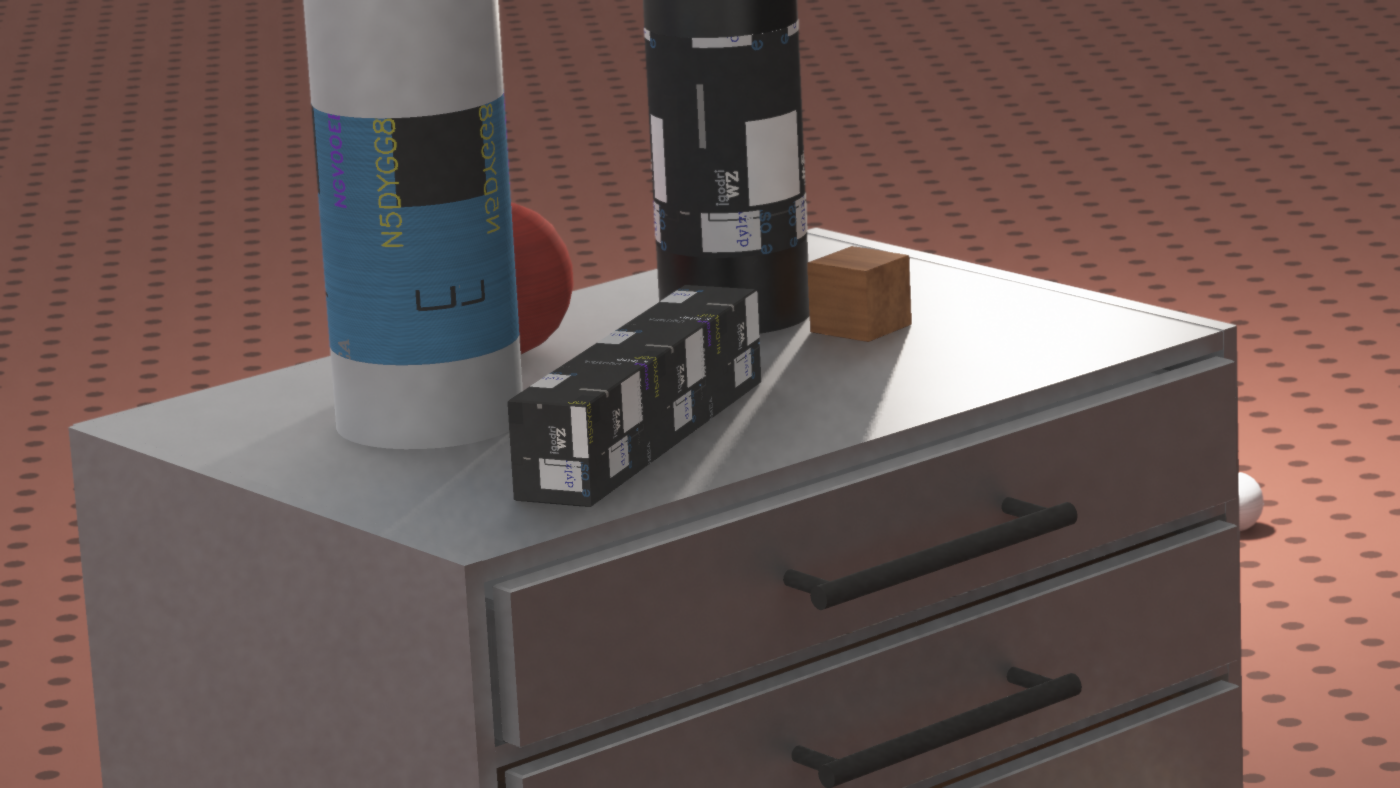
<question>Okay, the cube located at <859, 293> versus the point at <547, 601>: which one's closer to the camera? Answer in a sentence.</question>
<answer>Pretty sure it's the point at <547, 601>.</answer>
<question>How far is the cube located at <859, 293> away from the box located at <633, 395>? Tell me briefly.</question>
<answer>0.23 m or so.</answer>
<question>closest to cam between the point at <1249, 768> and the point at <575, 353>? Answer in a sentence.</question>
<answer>The point at <575, 353> sits closer.</answer>
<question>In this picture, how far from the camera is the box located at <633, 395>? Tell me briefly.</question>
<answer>1.89 m, roughly.</answer>
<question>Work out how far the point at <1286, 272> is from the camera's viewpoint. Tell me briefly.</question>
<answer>Around 3.48 m.</answer>
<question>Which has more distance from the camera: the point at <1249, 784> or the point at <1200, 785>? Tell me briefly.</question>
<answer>Looks like the point at <1249, 784>.</answer>
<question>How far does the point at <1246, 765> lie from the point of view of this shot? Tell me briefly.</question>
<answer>2.45 m or so.</answer>
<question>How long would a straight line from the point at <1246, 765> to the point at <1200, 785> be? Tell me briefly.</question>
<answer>Roughly 0.35 m.</answer>
